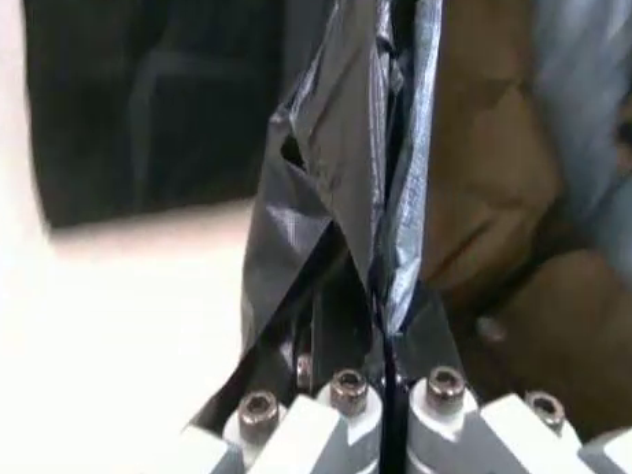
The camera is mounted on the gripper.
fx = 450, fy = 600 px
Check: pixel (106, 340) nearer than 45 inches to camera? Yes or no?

yes

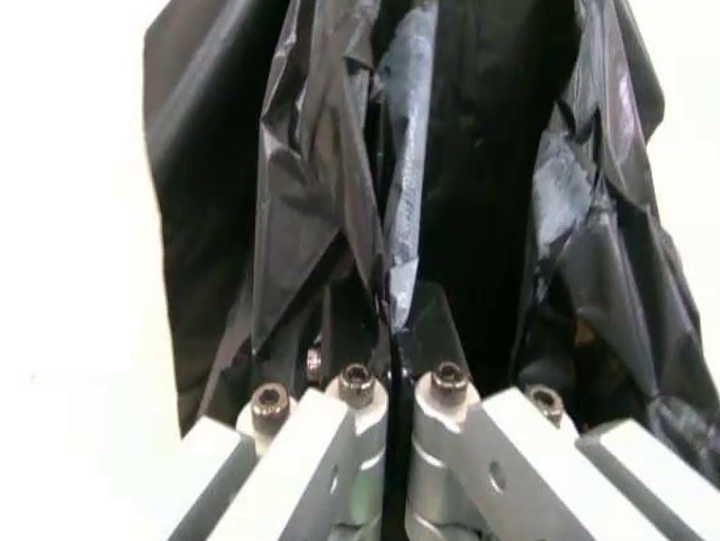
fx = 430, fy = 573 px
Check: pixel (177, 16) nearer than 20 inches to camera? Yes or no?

yes

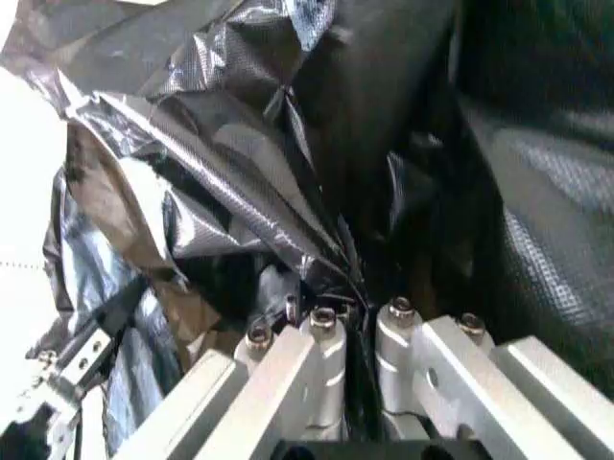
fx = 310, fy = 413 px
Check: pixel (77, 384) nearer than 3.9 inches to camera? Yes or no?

no

